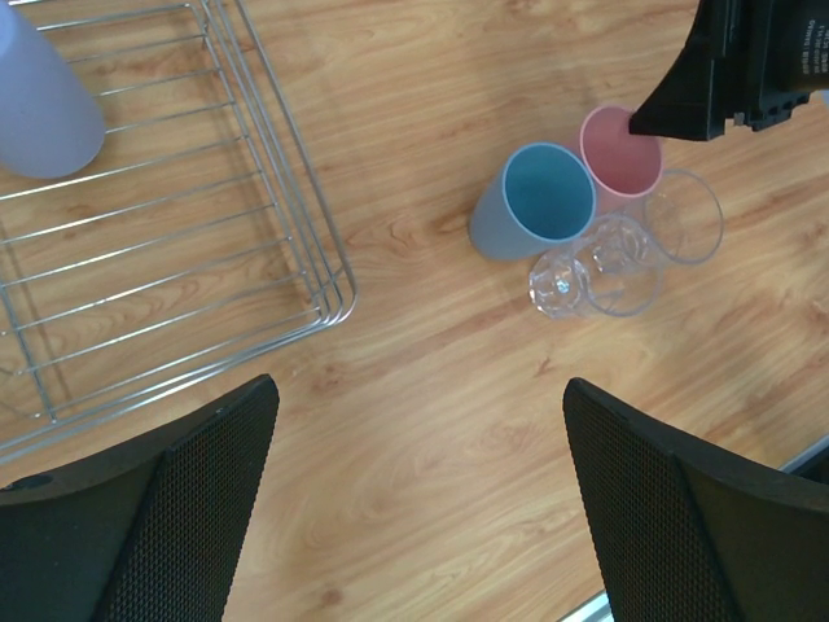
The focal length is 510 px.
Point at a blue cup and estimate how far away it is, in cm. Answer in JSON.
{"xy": [536, 206], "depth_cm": 43.6}
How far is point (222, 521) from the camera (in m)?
0.11
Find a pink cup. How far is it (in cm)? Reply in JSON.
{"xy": [623, 161], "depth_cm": 43.4}
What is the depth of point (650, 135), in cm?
39.1
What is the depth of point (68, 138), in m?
0.33
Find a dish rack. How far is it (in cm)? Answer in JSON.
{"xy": [162, 266], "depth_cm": 39.2}
